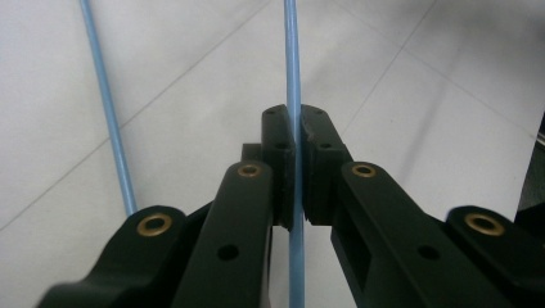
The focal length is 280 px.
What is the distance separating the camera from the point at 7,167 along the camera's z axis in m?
0.124

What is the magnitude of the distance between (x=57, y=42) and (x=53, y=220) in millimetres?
98

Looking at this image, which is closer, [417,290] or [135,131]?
[417,290]

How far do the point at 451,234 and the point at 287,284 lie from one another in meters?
0.083

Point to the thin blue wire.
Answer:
(293, 128)

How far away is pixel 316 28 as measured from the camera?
0.623 feet

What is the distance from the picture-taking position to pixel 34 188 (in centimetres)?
12.3

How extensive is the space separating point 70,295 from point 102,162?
105mm

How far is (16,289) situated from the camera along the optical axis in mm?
108

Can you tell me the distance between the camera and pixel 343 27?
0.195 m

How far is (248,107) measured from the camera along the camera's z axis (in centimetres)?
15.8

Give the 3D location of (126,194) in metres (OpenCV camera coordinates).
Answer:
(-0.067, 0.019, 0.128)

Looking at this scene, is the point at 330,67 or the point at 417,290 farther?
the point at 330,67

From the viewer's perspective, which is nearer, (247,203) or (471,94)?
(247,203)

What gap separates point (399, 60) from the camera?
0.192 meters

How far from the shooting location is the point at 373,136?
16.5cm

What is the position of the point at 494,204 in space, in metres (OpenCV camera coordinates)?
(0.130, 0.030, 0.162)

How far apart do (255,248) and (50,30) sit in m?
0.179
